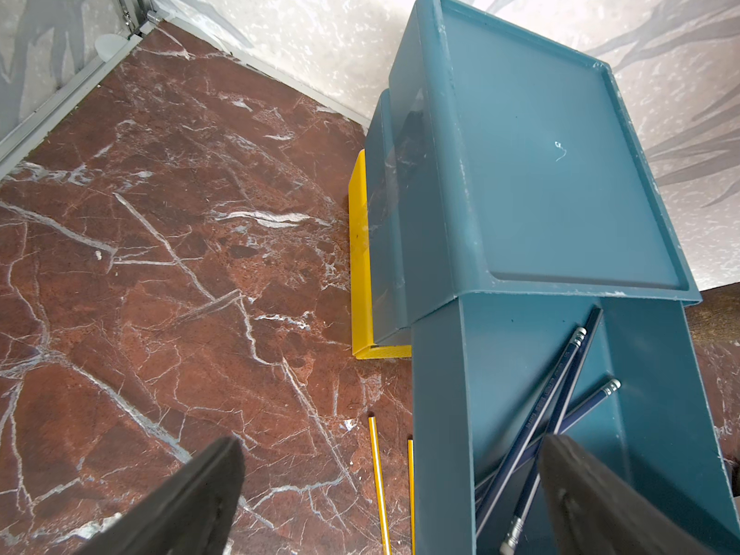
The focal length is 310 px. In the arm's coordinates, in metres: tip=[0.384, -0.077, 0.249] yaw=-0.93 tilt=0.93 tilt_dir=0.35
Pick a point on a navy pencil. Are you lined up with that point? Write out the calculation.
Navy pencil: at (495, 490)
Spot straight below the gripper: (301, 429)
Offset right in the image ≈ 0.098 m
Offset up in the image ≈ -0.029 m
Image right, in the arm's axes = (cos(yaw), sin(yaw)) = (cos(-0.93), sin(-0.93)) = (0.598, -0.802)
Image up, in the arm's axes = (-sin(yaw), cos(yaw)) = (0.802, 0.598)
Move = offset right · image right + offset up · image up = 0.098 · (0.598, -0.802) + (-0.029) · (0.802, 0.598) = (0.035, -0.096) m
Target = tip + move = (0.384, -0.077) + (0.035, -0.096) = (0.419, -0.173) m
Length of the move = √(0.035² + (-0.096)²) = 0.102 m
Lined up (within 0.02 m)? 0.102 ≥ 0.02, so no
